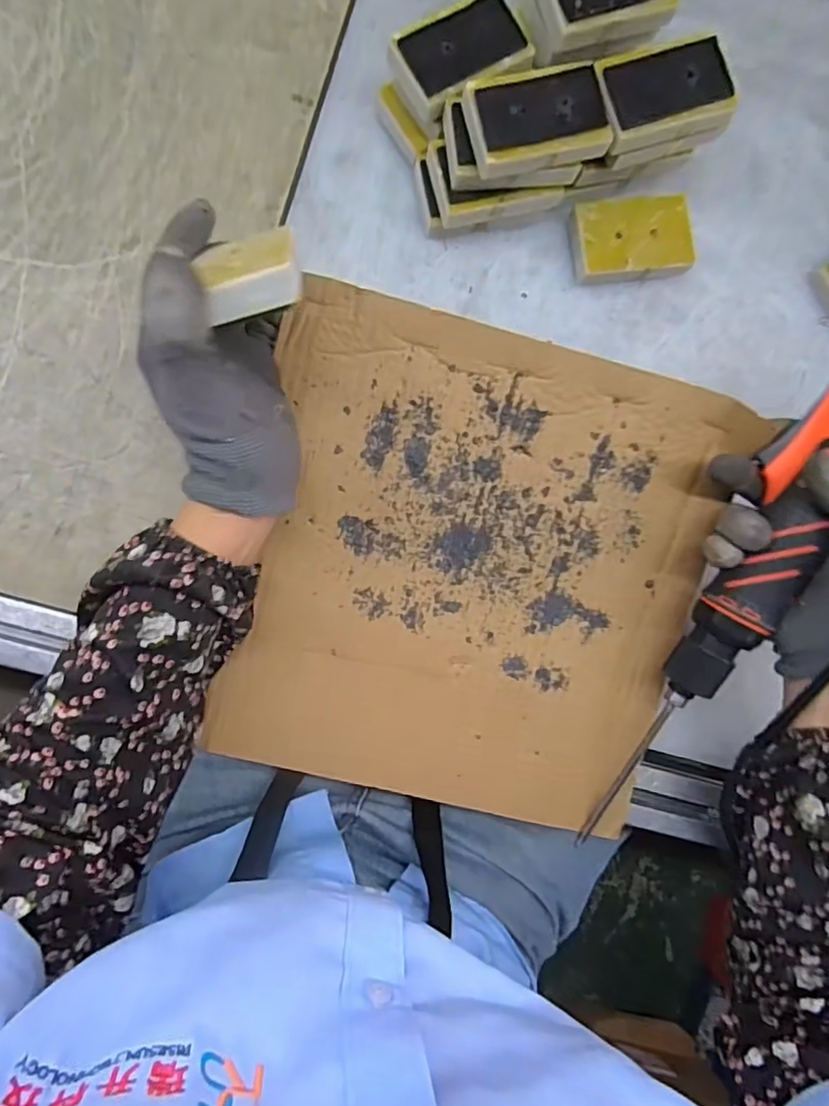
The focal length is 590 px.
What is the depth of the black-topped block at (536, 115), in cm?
35.0
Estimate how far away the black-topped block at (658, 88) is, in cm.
36.2
